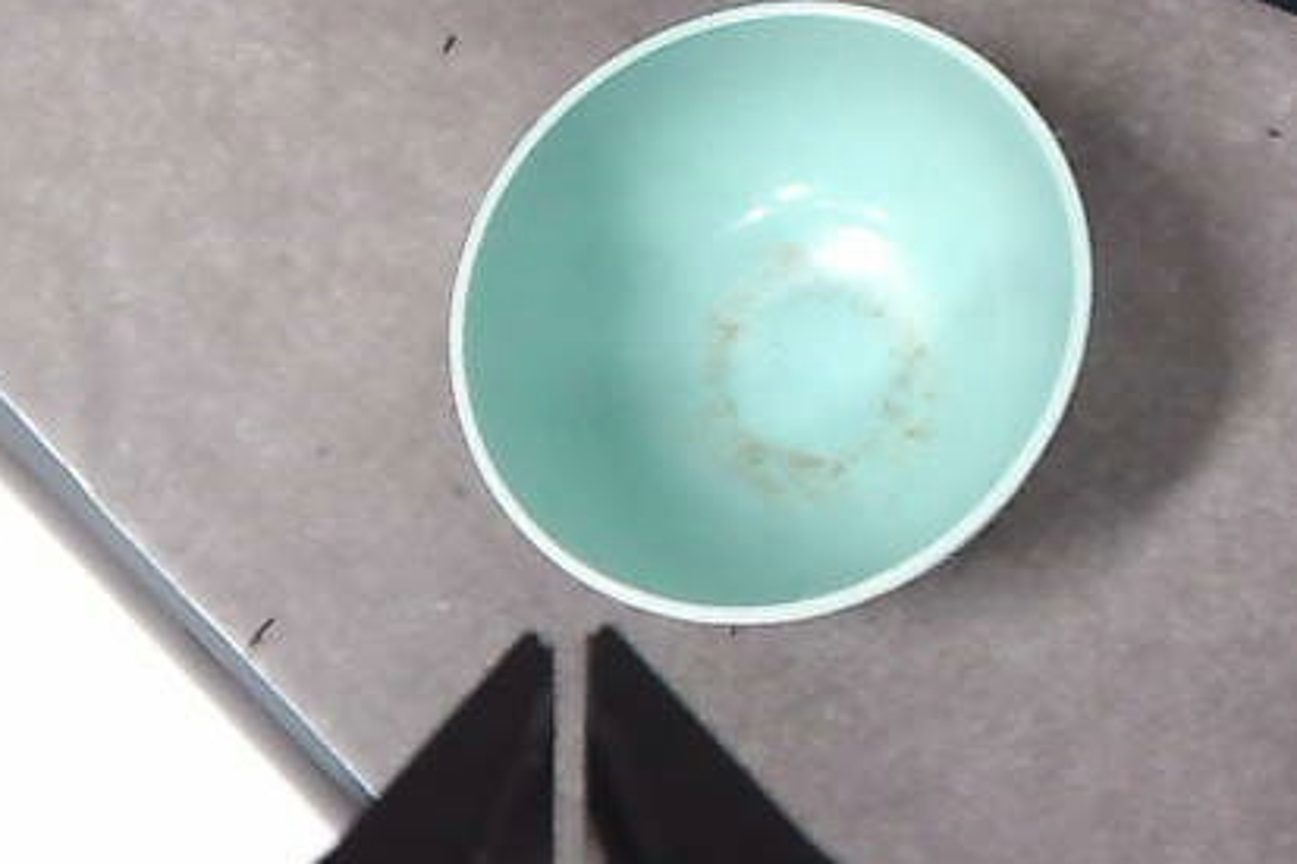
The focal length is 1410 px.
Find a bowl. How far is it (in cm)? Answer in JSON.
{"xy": [770, 328], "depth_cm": 31.5}
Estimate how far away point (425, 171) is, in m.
0.364
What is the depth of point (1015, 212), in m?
0.265
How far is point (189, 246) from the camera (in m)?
0.388
